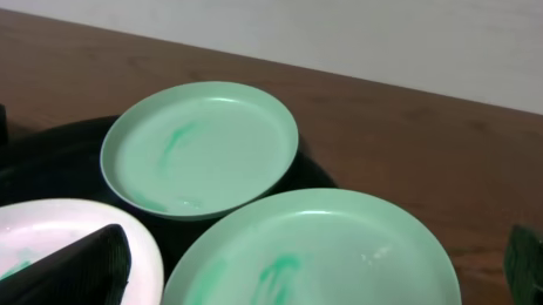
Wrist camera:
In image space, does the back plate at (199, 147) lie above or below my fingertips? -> above
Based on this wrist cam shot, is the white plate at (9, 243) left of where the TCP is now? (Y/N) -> Y
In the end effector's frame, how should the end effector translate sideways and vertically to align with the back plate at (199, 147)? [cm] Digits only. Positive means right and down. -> (-11.4, 11.5)
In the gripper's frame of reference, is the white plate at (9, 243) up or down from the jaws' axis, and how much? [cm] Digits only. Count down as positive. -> 12.8
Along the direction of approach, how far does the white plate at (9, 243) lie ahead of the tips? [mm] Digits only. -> 141
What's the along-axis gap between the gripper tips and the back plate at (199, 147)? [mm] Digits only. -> 265
